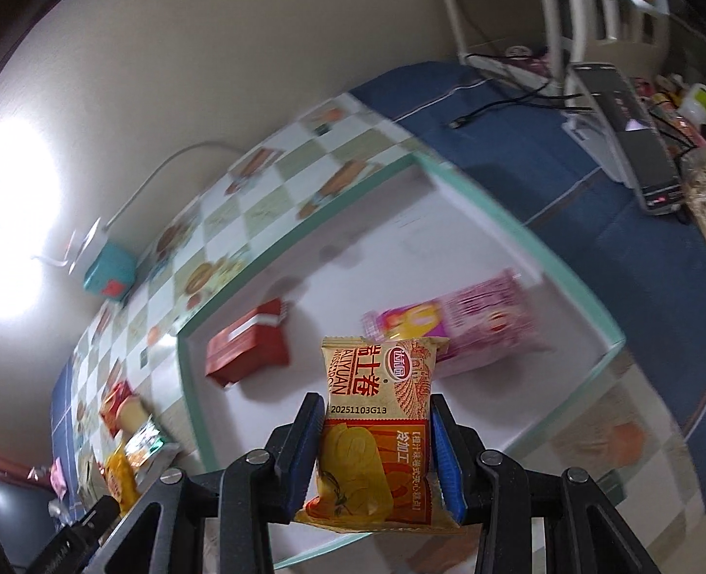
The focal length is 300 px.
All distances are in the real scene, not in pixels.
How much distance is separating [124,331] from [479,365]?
1.631 ft

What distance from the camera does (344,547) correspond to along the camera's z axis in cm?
14.7

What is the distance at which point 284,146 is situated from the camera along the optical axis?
399mm

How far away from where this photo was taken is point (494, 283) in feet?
0.548

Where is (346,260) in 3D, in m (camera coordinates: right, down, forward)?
(-0.006, -0.022, 0.256)

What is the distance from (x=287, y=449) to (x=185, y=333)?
23.8 cm

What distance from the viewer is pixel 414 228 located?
0.246 m

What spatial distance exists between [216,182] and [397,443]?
0.475 metres

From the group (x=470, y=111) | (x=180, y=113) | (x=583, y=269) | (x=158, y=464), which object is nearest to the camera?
(x=583, y=269)

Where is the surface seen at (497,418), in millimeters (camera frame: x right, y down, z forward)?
(89, 79, 156)

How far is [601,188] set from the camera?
0.648 ft

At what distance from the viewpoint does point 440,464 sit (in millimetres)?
82

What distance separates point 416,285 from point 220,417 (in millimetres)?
204

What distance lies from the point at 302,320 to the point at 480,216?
0.168 metres

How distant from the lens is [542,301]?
0.579 ft

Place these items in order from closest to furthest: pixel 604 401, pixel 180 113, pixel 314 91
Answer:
pixel 604 401 < pixel 180 113 < pixel 314 91

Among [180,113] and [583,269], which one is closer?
[583,269]

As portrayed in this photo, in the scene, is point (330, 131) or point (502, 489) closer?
point (502, 489)

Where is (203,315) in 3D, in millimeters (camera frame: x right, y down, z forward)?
(-146, 24, 266)

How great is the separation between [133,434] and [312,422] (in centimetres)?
31.4

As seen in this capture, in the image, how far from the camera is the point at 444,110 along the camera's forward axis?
0.319 meters

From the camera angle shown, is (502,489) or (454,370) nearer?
(502,489)

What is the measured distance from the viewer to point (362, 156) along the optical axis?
1.049 ft
